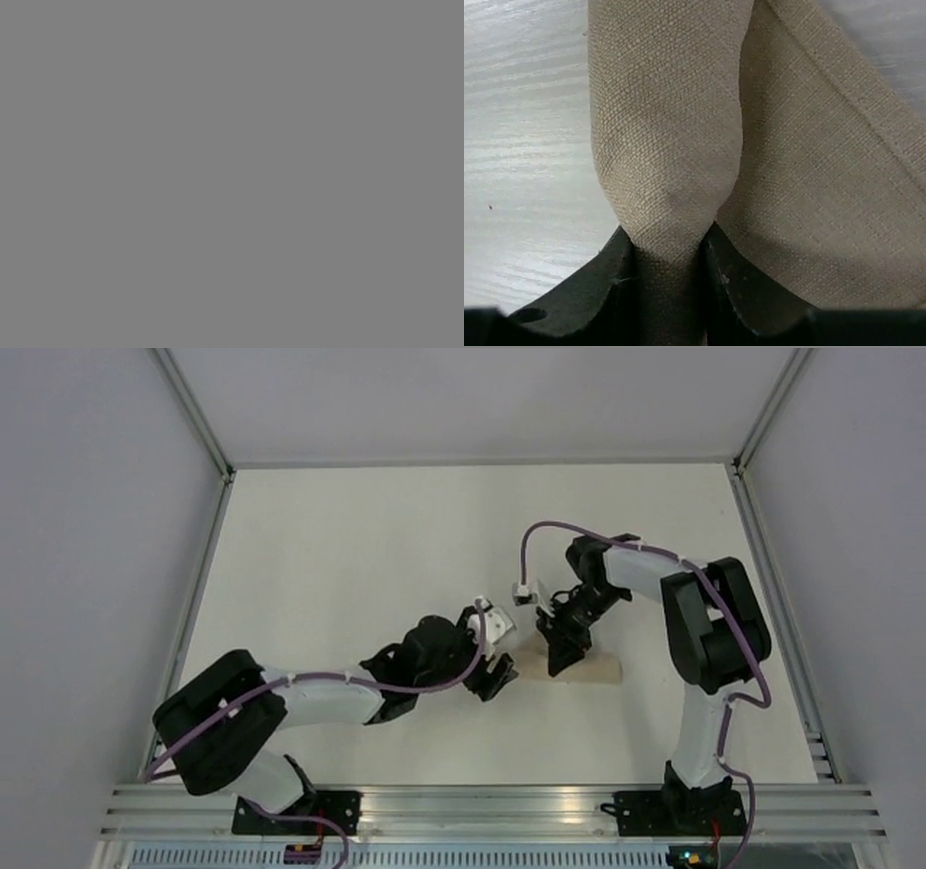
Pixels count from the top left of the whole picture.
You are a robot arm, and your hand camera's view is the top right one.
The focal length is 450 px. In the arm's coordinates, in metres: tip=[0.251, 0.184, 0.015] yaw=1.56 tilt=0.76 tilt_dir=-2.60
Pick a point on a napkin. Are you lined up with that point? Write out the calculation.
Napkin: at (668, 66)
Spot straight below the gripper: (684, 224)
Error right in the image ≈ 0.011 m (measured in the arm's xy plane; from this camera angle, the point appears left of the landing spot)
Error up in the image ≈ 0.054 m
Image right, in the arm's axes = (cos(yaw), sin(yaw)) = (cos(1.56), sin(1.56)) = (0.011, 1.000)
Image up, in the arm's axes = (-sin(yaw), cos(yaw)) = (-1.000, 0.011)
Move = error right × image right + error up × image up = 0.011 × (0.011, 1.000) + 0.054 × (-1.000, 0.011) = (-0.054, 0.012) m
Goal = tip + move = (0.251, 0.184) + (-0.054, 0.012) = (0.197, 0.196) m
Distance to move = √((-0.054)² + 0.012²) = 0.055 m
Lined up (within 0.02 m)? 0.055 ≥ 0.02, so no
